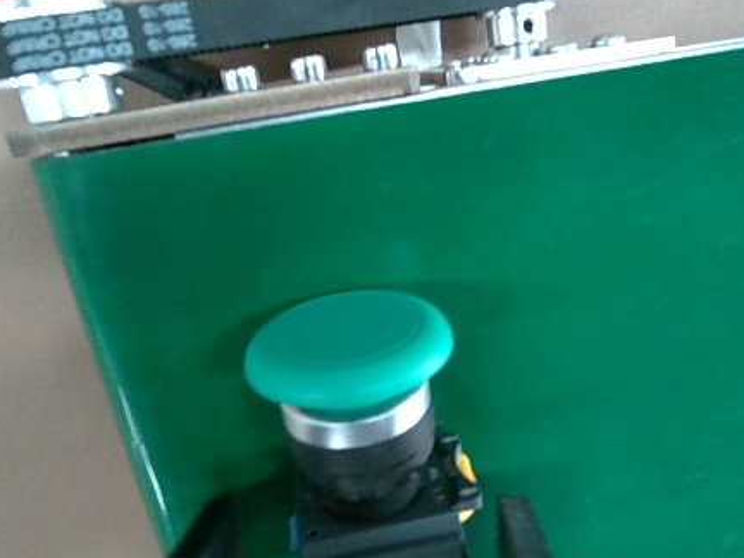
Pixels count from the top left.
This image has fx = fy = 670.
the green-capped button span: 4.1 cm
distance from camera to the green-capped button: 13.0 cm
